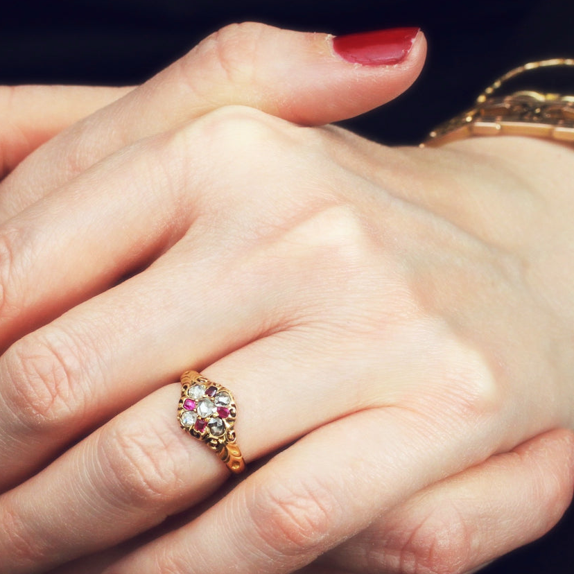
What is the distance between the camera and the gold ring at (209, 416)? Answer in inches. -> 7.7 inches
How far away from the viewer does pixel (429, 493) sit? Answer in inches. -> 8.1 inches
Distance of the gold ring at (209, 416) relative to pixel (351, 105)? Answer in inches. -> 2.4 inches
From where this photo was taken, how far away is pixel (113, 172)? Answer in inches. -> 8.3 inches
What's the depth to pixel (173, 306)? Answer in inches. -> 7.9 inches
